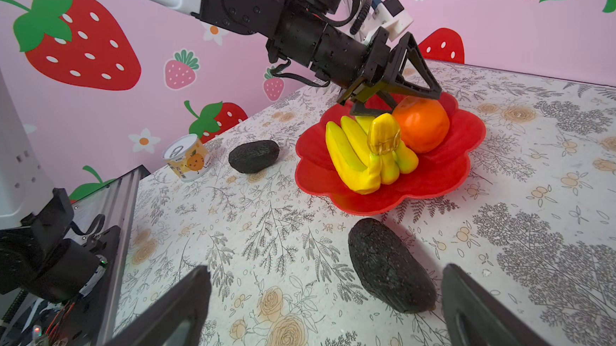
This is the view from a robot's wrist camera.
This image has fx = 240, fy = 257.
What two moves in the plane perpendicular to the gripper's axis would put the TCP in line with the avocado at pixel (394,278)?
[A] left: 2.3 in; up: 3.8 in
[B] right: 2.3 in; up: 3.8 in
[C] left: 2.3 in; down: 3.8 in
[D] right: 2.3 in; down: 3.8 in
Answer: D
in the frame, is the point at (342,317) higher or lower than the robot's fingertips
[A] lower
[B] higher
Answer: A
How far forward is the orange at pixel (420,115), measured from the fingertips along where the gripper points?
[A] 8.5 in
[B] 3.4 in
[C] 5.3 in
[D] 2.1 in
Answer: A
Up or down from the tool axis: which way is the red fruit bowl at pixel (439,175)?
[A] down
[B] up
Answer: A
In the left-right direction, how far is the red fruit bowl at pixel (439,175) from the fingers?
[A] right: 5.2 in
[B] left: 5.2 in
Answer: A
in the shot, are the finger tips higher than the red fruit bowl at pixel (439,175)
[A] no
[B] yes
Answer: A
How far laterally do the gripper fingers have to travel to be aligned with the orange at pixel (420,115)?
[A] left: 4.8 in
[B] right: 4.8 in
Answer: B
